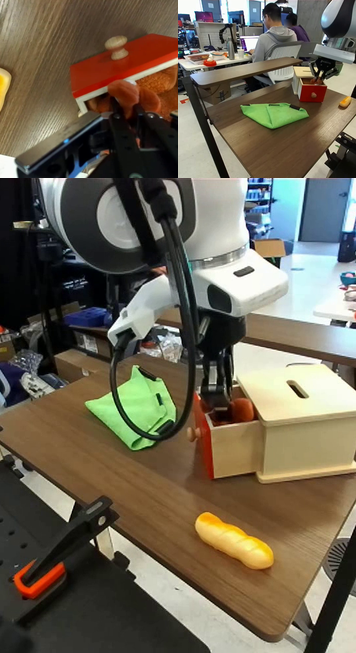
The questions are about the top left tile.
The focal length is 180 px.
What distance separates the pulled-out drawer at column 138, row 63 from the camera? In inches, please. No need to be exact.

6 inches.

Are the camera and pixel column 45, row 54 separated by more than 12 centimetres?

Yes.

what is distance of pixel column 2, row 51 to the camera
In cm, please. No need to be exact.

22 centimetres.

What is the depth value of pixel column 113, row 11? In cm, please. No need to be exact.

22 centimetres.

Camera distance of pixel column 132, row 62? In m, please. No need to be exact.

0.16 metres.

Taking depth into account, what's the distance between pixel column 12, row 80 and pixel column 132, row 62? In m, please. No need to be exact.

0.16 metres.

